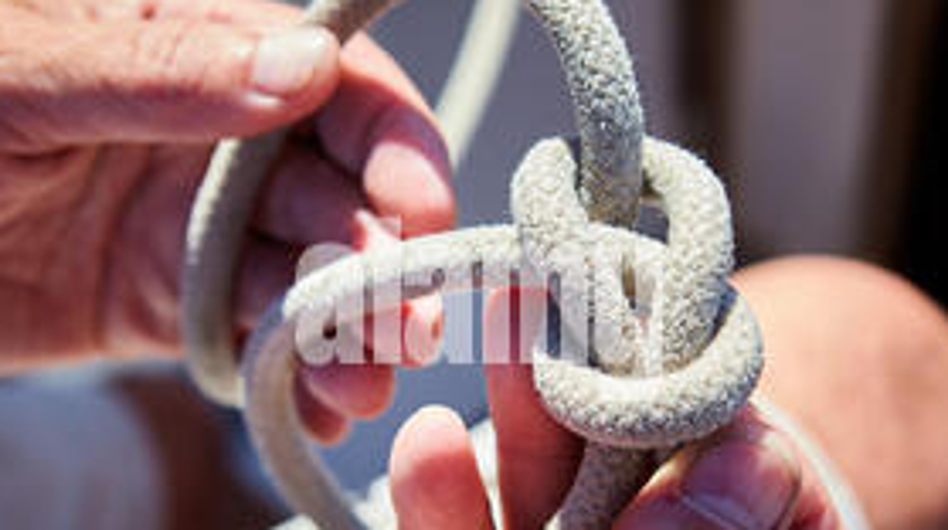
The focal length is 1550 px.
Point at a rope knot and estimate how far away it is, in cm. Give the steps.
Position in the image: (637, 304)
Edge pixels: (569, 144), (681, 443)
Apparent span = sqrt((681 - 569)^2 + (443 - 144)^2) = 319 px
True span: about 5.6 cm
Depth = focal length * true span / apparent span = 1550 * 5.6 / 319 = 27.2 cm
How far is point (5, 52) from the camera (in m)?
0.34
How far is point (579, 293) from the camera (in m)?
0.27
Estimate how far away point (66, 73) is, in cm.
34.0
